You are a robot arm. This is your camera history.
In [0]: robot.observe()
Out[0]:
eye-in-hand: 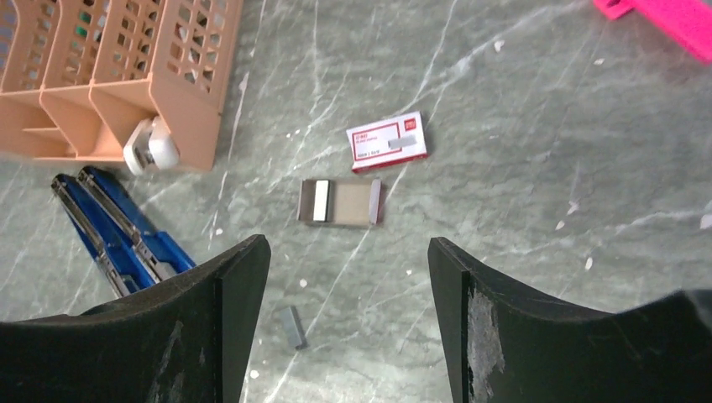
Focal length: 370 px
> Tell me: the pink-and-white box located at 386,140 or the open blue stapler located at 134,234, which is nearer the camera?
The pink-and-white box located at 386,140 and the open blue stapler located at 134,234 differ in depth, and the closer of them is the pink-and-white box.
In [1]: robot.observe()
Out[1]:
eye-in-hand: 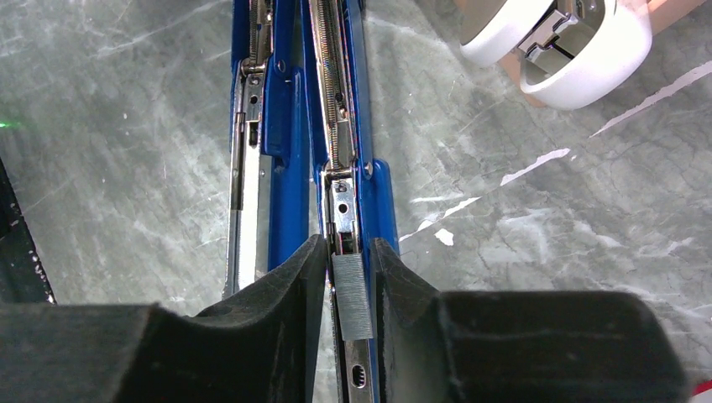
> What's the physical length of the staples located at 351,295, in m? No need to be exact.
In the real world, the longest dimension of the staples located at 351,295 is about 0.03 metres.
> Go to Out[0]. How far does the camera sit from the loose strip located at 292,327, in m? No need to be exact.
The camera's distance to the loose strip located at 292,327 comes out to 0.32 metres.
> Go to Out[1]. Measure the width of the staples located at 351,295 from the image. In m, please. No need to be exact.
Width-wise, the staples located at 351,295 comes in at 0.01 metres.
